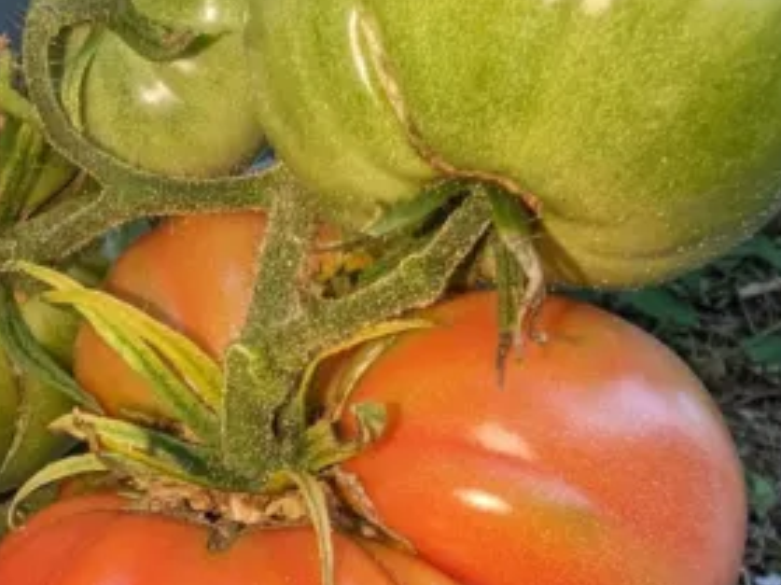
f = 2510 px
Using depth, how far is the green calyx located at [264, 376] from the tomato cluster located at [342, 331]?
0.6 in
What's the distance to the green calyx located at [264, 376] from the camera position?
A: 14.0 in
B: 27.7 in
A
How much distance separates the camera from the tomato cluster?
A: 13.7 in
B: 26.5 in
A
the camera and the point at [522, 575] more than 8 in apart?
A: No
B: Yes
B
